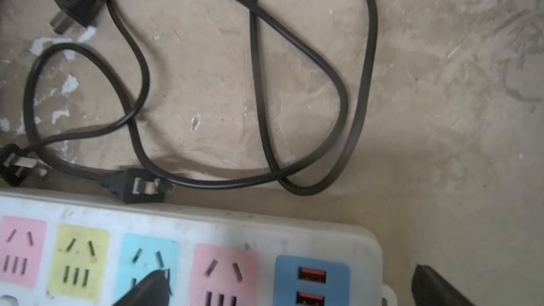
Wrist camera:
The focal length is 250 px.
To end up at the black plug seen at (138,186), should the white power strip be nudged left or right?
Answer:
left
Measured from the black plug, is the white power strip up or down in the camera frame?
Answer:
down
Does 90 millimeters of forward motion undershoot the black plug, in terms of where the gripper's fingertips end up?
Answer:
no
